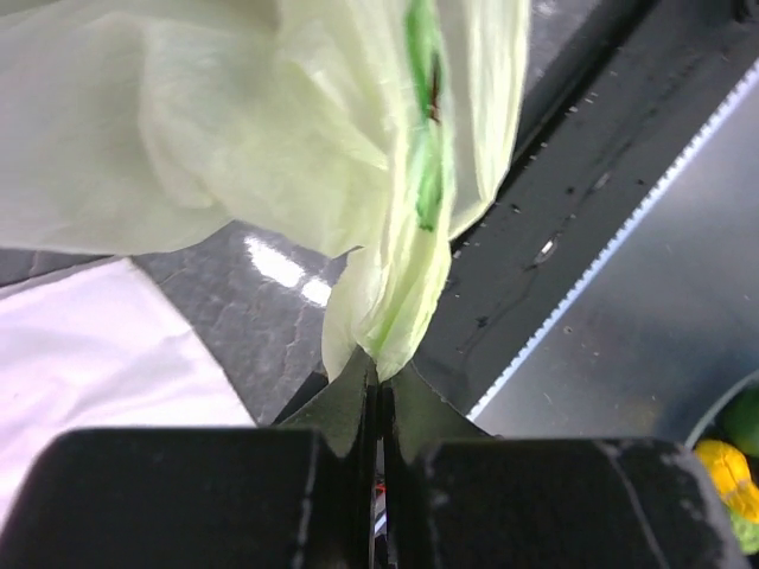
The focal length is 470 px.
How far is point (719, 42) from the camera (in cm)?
35.4
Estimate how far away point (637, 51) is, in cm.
33.5
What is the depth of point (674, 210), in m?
0.408
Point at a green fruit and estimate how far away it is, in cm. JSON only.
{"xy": [739, 420], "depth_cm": 51.9}
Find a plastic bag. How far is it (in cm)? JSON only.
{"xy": [144, 151], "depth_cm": 23.4}
